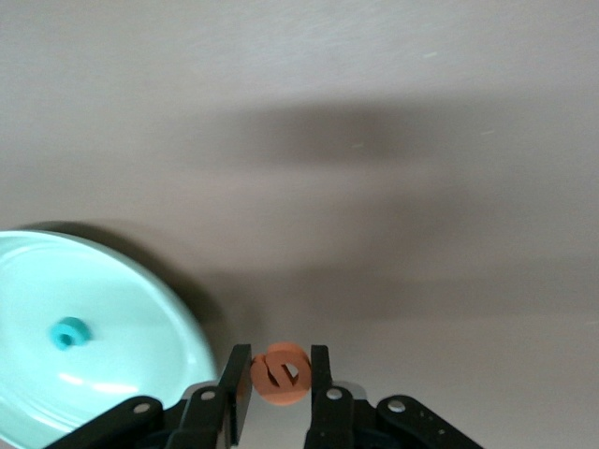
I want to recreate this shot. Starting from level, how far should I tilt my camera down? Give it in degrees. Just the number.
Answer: 68
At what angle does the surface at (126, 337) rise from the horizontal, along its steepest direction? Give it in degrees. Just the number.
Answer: 2
